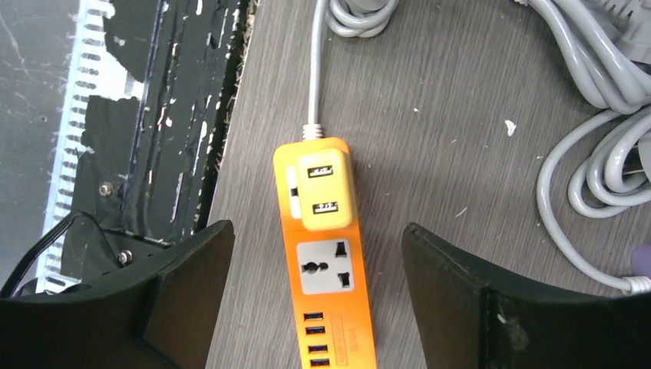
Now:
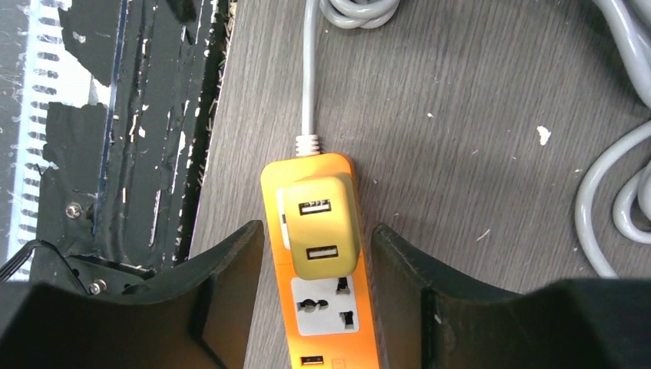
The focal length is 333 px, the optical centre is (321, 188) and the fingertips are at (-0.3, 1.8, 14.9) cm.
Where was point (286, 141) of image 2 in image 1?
[294, 130]
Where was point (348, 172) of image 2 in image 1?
[347, 153]
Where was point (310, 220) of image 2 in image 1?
[316, 182]
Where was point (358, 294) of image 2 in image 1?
[354, 256]
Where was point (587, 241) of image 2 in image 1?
[548, 219]
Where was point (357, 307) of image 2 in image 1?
[353, 268]
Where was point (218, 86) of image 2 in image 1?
[235, 85]
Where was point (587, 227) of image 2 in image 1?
[547, 207]
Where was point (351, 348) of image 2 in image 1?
[347, 305]
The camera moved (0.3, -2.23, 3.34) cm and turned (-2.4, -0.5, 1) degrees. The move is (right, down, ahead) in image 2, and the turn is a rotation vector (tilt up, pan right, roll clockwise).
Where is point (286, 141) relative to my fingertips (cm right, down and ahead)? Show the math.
Match in image 1: (294, 130)
Lens distortion: small
Corrected for the turn = (294, 130) rotated by (2.4, 0.5, -1) degrees = (296, 116)
Disparity in y = 116 - 141 = -25 px
Pixels from centre = 116 - 188 = -72 px
Depth = (focal length · move down - pixels from centre · move ahead) / disparity = (333 · (-2.23) - (-72) · 3.34) / (-25) = (-742.59 - (-240.48)) / (-25) = -502.11 / (-25) = 20.1 cm
Right of the camera = (x - centre x) · depth / focal length = (286 - 321) · 20.1 / 333 = -2.1 cm
Down from the camera = (y - centre y) · depth / focal length = (141 - 188) · 20.1 / 333 = -2.8 cm
From the fingertips = (right, down, depth) - fingertips = (-2.1, -2.8, 20.1) - (-0.3, 1.8, 14.9) = (-1.8, -4.6, 5.2) cm
Would closing now pinch that exact spot? no
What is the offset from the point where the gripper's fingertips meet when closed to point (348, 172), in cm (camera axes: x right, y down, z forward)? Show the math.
Match in image 1: (347, 153)
Lens distortion: small
Corrected for the turn = (347, 153) rotated by (2.4, 0.5, -1) degrees = (349, 138)
Disparity in y = 138 - 172 = -34 px
Pixels from centre = 138 - 188 = -50 px
Depth = (focal length · move down - pixels from centre · move ahead) / disparity = (333 · (-2.23) - (-50) · 3.34) / (-34) = (-742.59 - (-167)) / (-34) = -575.59 / (-34) = 16.9 cm
Right of the camera = (x - centre x) · depth / focal length = (348 - 321) · 16.9 / 333 = 1.4 cm
Down from the camera = (y - centre y) · depth / focal length = (172 - 188) · 16.9 / 333 = -0.8 cm
From the fingertips = (right, down, depth) - fingertips = (1.4, -0.8, 16.9) - (-0.3, 1.8, 14.9) = (1.7, -2.6, 2.0) cm
Would closing now pinch that exact spot? no
